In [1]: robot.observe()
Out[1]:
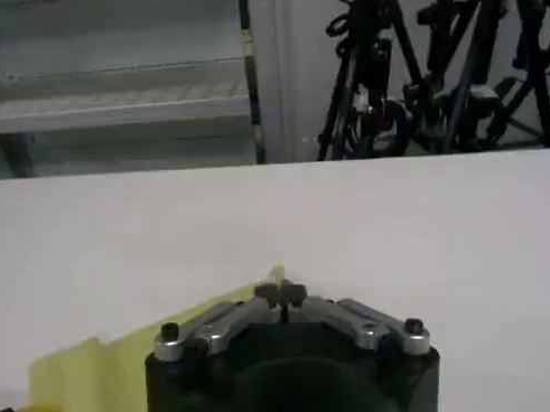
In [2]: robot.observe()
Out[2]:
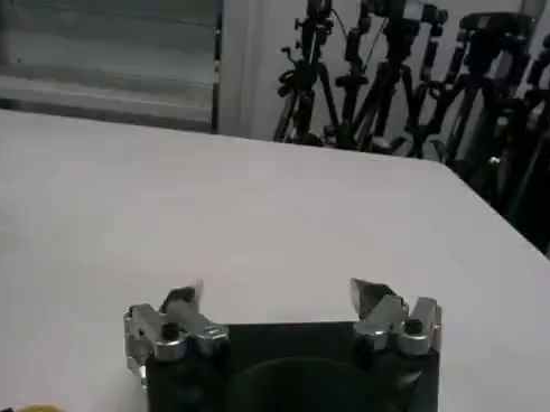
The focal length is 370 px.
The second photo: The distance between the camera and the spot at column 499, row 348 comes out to 10.7 in.
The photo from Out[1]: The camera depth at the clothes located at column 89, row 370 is 7.6 in.
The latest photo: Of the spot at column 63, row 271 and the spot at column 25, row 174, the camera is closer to the spot at column 63, row 271.
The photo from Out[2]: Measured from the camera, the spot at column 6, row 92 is 43.3 in away.
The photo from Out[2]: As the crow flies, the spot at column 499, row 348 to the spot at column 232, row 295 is 8.0 in.
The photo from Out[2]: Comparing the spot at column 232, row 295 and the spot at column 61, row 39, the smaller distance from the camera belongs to the spot at column 232, row 295.
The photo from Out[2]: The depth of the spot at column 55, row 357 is 8.8 in.
